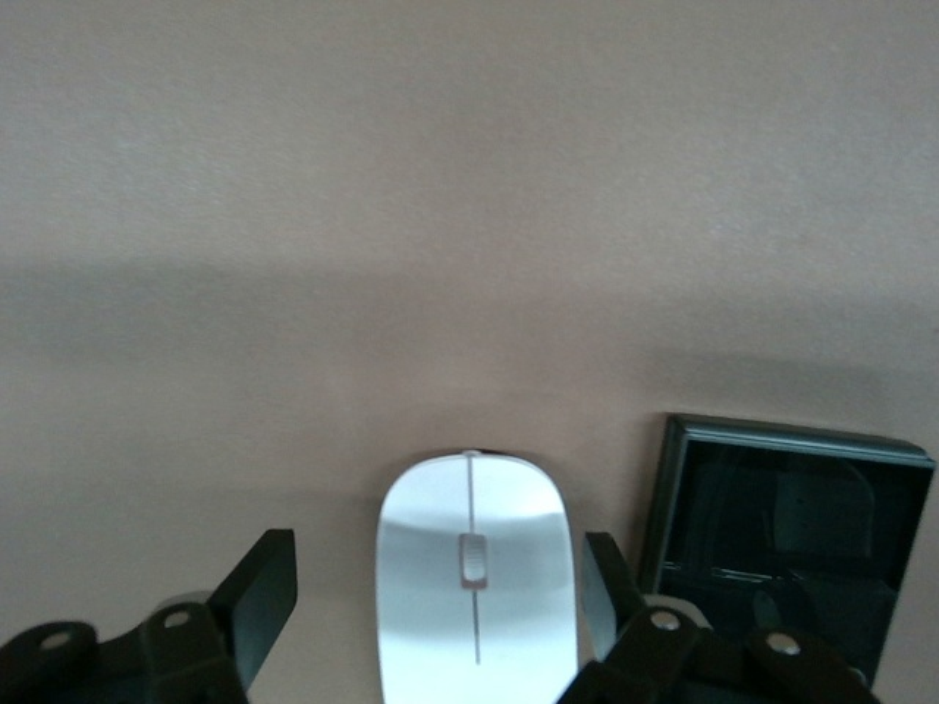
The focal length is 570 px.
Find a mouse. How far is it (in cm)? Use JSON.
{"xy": [474, 553], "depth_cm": 16.0}
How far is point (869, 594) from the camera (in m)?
0.166
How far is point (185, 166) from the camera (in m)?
0.164
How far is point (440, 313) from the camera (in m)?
0.169
